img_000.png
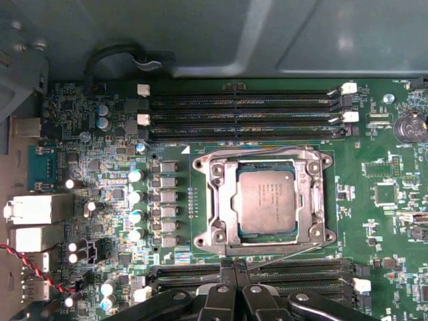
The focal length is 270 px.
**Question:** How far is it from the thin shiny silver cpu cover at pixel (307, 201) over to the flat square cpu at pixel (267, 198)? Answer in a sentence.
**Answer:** The distance from the thin shiny silver cpu cover at pixel (307, 201) to the flat square cpu at pixel (267, 198) is 29 mm.

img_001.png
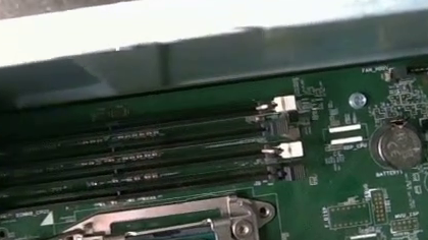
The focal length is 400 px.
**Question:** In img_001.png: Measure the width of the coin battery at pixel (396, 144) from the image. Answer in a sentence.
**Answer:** The coin battery at pixel (396, 144) measures 23 mm across.

